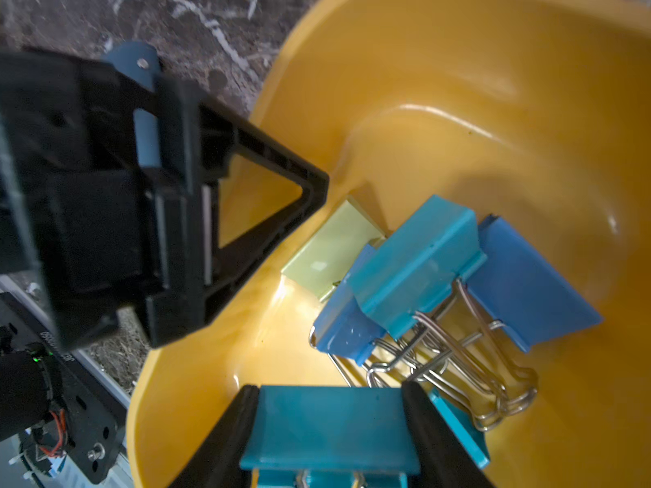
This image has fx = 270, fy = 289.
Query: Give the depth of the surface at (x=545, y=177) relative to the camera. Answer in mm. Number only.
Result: 124
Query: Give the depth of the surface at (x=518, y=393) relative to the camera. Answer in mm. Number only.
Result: 131
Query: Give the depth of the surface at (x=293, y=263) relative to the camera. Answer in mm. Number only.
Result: 147
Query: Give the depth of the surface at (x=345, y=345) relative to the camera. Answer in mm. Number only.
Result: 133
